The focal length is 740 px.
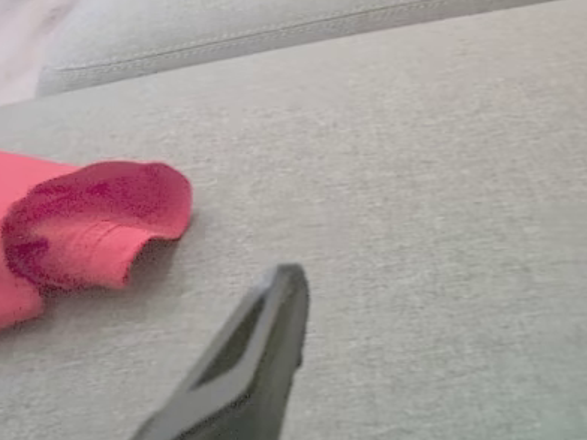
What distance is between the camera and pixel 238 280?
0.815ft

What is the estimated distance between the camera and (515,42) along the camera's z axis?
1.204ft

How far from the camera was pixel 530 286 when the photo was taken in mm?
213

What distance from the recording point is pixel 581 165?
255mm

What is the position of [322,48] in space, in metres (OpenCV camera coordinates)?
(0.017, -0.097, 0.425)

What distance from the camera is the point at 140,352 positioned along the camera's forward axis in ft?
0.767

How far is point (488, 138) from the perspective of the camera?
28.3 cm

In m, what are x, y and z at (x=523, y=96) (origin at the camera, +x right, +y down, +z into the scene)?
(0.099, -0.054, 0.309)

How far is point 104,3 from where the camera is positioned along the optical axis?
709mm

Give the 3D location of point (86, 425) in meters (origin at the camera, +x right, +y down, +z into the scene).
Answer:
(-0.055, 0.056, 0.217)

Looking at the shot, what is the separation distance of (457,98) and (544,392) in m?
0.169

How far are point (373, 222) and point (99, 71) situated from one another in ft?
1.450

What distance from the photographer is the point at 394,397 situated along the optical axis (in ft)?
0.641

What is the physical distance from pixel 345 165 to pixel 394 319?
0.299 ft

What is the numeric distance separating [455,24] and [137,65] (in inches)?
12.08

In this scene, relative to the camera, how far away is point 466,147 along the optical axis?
281 millimetres
